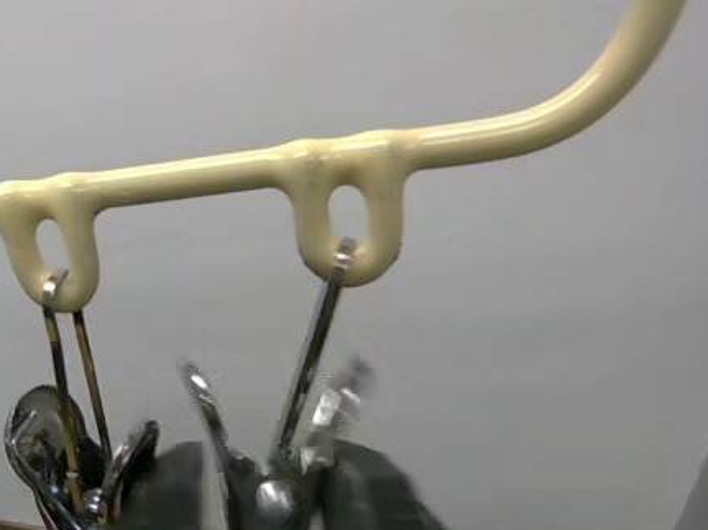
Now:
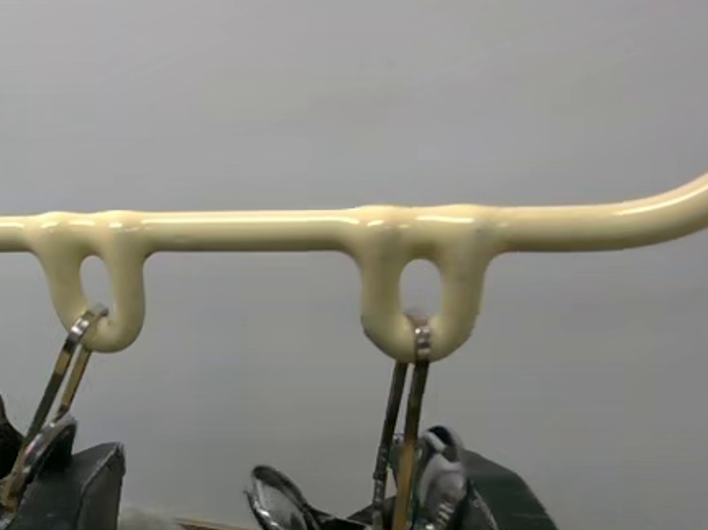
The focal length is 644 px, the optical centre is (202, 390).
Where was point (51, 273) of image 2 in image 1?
moved
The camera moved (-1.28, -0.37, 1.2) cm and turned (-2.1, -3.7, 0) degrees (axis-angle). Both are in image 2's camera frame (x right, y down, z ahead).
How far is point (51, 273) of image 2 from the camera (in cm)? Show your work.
Match in image 1: it moved, so can't triangulate
Depth by eye ≈ 9.7 cm
